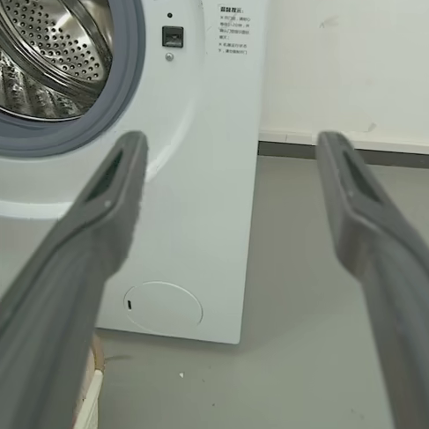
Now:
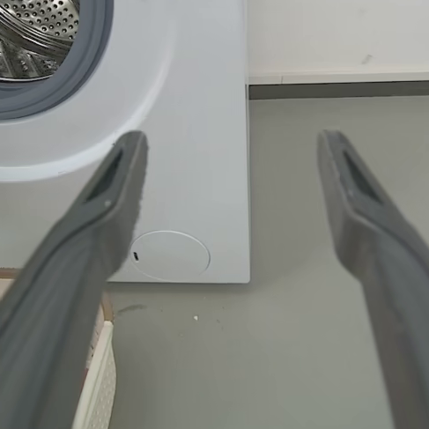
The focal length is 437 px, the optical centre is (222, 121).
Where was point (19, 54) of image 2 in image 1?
[38, 90]
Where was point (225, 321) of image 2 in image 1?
[211, 380]
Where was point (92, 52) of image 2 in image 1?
[117, 104]
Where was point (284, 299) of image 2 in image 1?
[271, 364]
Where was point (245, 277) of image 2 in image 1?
[235, 338]
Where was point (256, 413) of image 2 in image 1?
out of view
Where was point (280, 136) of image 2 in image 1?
[280, 195]
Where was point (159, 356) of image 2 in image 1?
[141, 410]
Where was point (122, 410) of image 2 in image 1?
out of view
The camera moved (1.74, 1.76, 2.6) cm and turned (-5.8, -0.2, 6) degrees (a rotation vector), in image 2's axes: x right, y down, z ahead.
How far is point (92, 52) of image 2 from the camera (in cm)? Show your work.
Match in image 1: (117, 104)
Lens distortion: small
With the camera's turn undone = (117, 104) rotated by (5.8, 0.2, -6) degrees = (114, 71)
Shift in x = 114 − 92 = 22 px
Pixels from centre = 114 − 222 = -108 px
Depth = (focal length × move right − pixels from centre × move ahead) / shift = (437 × 1.74 − (-108) × 2.6) / 22 = (760.38 − (-280.8)) / 22 = 1041.18 / 22 = 47.3 cm
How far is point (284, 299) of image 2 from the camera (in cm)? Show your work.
Match in image 1: (271, 364)
Lens distortion: small
With the camera's turn undone = (271, 364) rotated by (5.8, 0.2, -6) degrees = (292, 303)
Shift in x = 292 − 284 = 8 px, too small to triangulate
Estimated depth ≈ 66.0 cm
